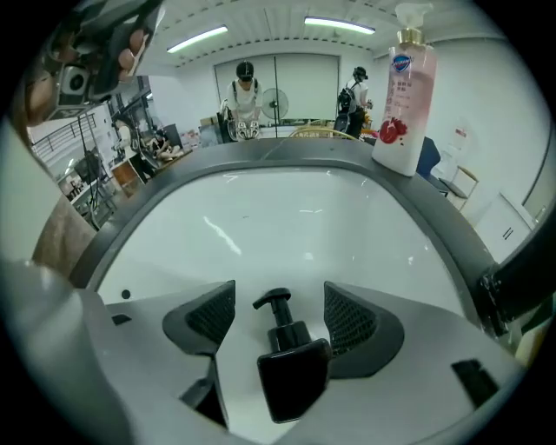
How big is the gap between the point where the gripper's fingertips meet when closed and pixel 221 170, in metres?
0.188

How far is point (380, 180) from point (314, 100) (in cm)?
456.4

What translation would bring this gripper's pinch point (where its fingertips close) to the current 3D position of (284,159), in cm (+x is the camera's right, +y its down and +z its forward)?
(1.8, -15.0, 9.4)

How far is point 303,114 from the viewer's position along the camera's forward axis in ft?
10.881

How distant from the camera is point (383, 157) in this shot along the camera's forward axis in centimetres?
15.8

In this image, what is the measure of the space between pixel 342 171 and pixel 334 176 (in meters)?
0.019

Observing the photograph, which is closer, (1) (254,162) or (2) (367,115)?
(1) (254,162)

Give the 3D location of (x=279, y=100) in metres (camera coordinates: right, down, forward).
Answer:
(0.044, -3.040, 2.660)

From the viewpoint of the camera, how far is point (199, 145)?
344.1 centimetres

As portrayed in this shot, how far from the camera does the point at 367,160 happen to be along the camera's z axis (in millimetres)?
191

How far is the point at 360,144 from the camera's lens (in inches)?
10.58

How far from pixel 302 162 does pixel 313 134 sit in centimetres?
378.6

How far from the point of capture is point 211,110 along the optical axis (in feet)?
9.955

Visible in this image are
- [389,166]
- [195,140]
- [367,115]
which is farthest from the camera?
[195,140]

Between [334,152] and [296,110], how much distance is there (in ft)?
14.408

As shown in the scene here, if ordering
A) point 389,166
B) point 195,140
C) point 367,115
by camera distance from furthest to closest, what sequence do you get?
point 195,140 > point 367,115 > point 389,166

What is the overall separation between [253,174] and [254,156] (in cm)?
4.6

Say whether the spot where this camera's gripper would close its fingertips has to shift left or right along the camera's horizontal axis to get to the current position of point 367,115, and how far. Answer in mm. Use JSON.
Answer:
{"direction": "right", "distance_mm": 2576}

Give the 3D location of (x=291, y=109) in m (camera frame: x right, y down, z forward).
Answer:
(0.415, -3.312, 3.232)

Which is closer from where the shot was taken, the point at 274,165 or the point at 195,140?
the point at 274,165

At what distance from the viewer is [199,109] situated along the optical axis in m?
2.924

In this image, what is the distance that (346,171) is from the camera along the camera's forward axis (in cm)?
18.6

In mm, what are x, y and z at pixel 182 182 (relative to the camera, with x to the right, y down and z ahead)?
(-158, -63, 187)

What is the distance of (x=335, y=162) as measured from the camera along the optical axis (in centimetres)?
19.2

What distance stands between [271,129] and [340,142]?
13.384 ft

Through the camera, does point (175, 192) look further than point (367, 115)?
No
